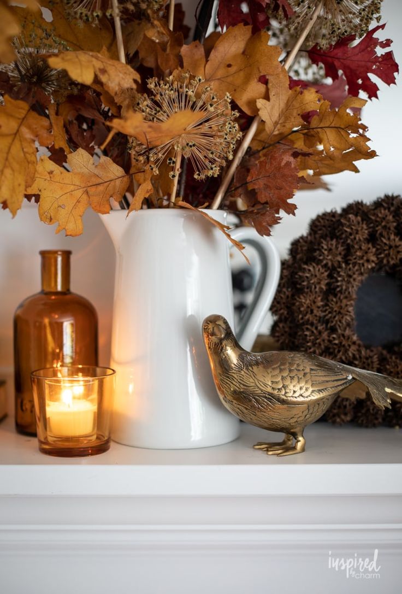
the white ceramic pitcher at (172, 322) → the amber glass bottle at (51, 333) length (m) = 0.140
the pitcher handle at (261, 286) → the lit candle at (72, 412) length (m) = 0.221
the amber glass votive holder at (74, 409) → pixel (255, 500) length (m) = 0.181
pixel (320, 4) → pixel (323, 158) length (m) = 0.138
